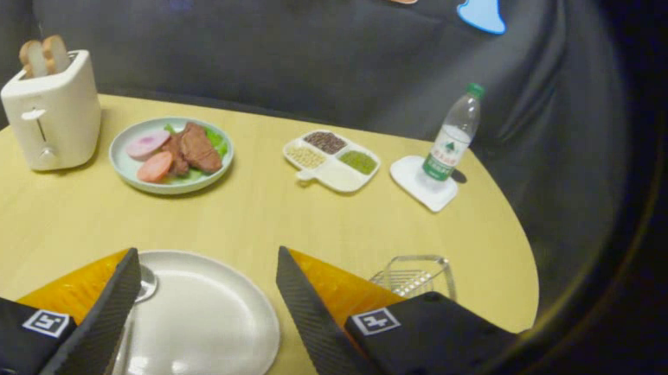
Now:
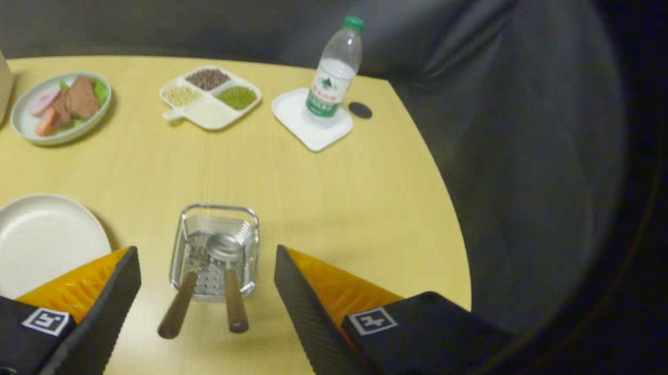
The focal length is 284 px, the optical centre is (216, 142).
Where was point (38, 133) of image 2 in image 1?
[144, 178]
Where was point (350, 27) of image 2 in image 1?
[472, 92]
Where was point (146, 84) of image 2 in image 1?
[260, 141]
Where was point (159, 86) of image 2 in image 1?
[280, 145]
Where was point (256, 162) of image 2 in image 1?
[390, 225]
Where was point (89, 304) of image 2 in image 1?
on the gripper
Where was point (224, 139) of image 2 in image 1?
[356, 202]
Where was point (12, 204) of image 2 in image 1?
hidden
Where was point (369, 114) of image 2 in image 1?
[464, 179]
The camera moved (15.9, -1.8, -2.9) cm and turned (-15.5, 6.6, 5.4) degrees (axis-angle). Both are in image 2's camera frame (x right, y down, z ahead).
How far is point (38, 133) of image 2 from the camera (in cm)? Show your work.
Match in image 1: (144, 178)
Lens distortion: too large to triangulate
Depth by eye ≈ 42.3 cm
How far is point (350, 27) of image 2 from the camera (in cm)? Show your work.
Match in image 1: (472, 92)
Lens distortion: too large to triangulate
Depth by eye ≈ 32.8 cm
